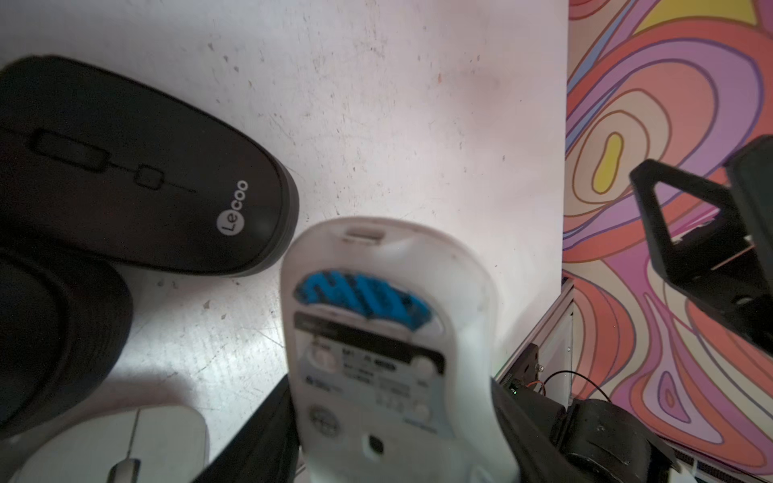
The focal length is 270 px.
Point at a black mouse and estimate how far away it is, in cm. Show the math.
Location: (130, 178)
Opposite edges: (116, 260), (163, 93)
Span in pixels = √((163 − 116)² + (260 − 93)²) = 173 px
Actual span ≈ 5.5 cm
Distance = focal length × actual span / span in pixels = 270 × 5.5 / 173 = 8.6 cm
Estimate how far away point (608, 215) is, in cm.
46.5
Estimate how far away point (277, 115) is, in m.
0.138
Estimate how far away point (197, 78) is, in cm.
11.5
